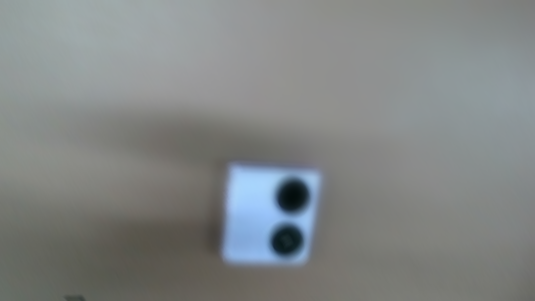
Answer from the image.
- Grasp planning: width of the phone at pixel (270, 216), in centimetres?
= 8.0
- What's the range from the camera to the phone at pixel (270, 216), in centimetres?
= 33.1
